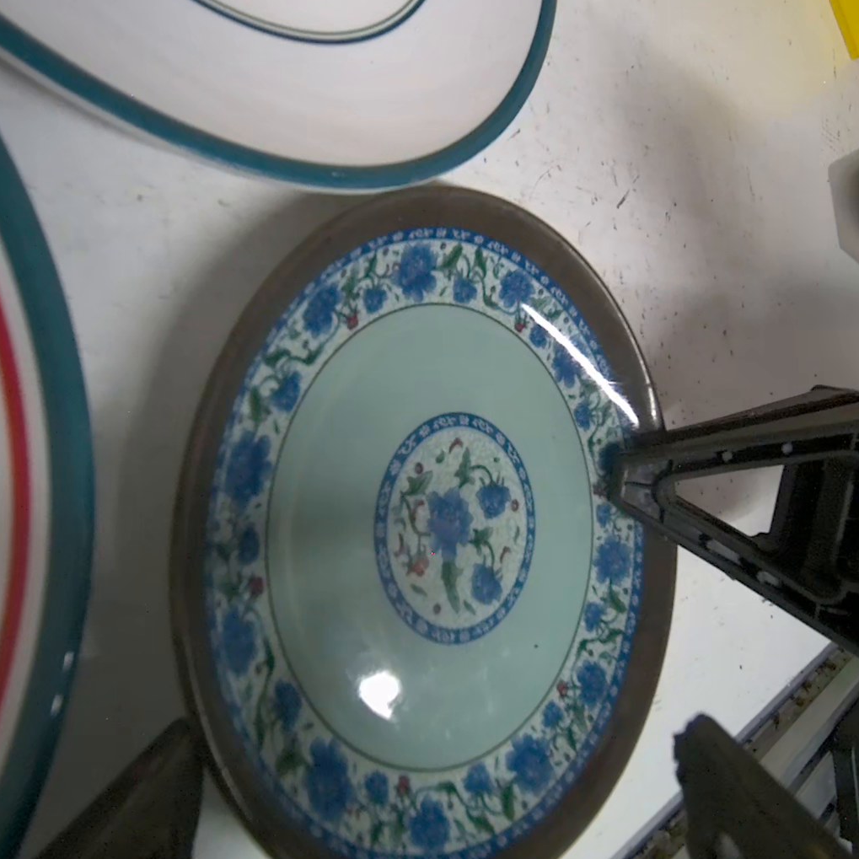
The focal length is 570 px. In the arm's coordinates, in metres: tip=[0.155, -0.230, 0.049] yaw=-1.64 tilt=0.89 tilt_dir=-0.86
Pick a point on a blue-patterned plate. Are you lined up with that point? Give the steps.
Blue-patterned plate: at (421, 605)
Going straight down, the gripper lands at: (339, 691)
Offset right in the image ~ 0.022 m
Offset up in the image ~ 0.014 m
Image right, in the arm's axes = (cos(yaw), sin(yaw)) = (cos(-1.64), sin(-1.64)) = (-0.069, -0.998)
Image up, in the arm's axes = (-sin(yaw), cos(yaw)) = (0.998, -0.069)
Move = offset right * image right + offset up * image up = 0.022 * (-0.069, -0.998) + 0.014 * (0.998, -0.069) = (0.012, -0.023) m
New position = tip + move = (0.155, -0.230) + (0.012, -0.023) = (0.167, -0.253) m
Distance to move = sqrt(0.012**2 + (-0.023)**2) = 0.026 m
Lined up (within 0.02 m)? 0.026 >= 0.02, so no
